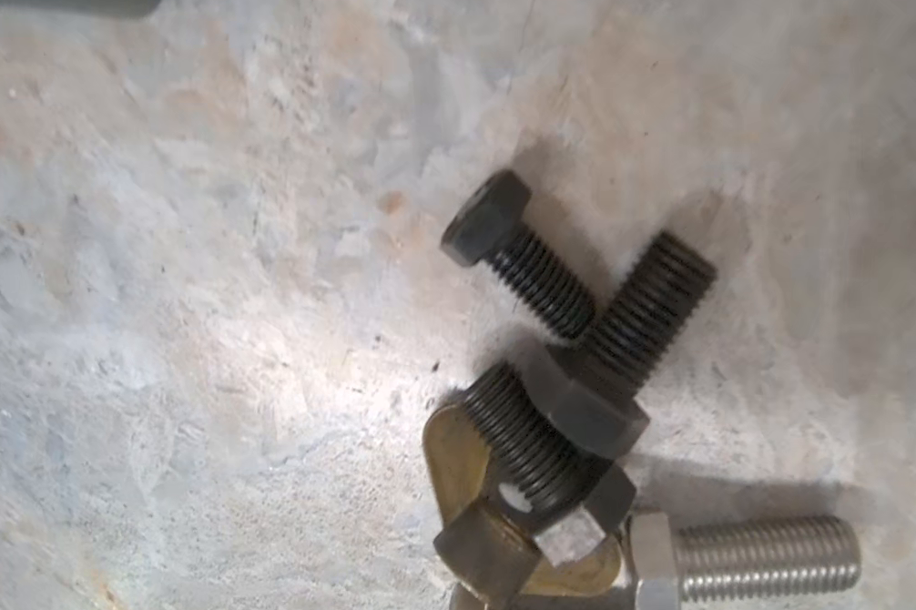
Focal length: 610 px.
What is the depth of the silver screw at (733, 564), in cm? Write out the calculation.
Actual size ~ 5.0 cm
Endpoints: (635, 574), (858, 552)
Size in the image = sqrt((858 - 635)**2 + (574 - 552)**2) = 224 px
Depth = focal length * actual size / size in the image = 610 * 5.0 / 224 = 13.6 cm
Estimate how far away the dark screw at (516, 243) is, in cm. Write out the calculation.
Actual size ~ 3.2 cm
Endpoints: (466, 202), (594, 305)
Size in the image = sqrt((594 - 466)**2 + (305 - 202)**2) = 164 px
Depth = focal length * actual size / size in the image = 610 * 3.2 / 164 = 11.9 cm
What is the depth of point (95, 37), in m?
0.126
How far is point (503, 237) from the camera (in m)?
0.114
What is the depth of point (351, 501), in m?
0.160
